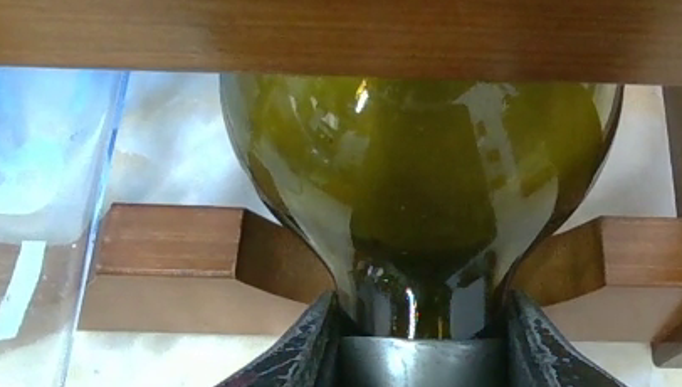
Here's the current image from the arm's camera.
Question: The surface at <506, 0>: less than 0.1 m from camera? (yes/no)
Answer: Yes

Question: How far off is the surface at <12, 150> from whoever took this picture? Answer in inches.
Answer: About 4.6 in

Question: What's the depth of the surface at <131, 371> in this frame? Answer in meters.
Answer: About 0.178 m

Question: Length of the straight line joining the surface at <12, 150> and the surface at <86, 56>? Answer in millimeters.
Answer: About 50 mm

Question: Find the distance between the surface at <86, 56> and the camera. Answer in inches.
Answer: About 2.9 in

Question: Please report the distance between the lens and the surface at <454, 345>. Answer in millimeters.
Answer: About 108 mm

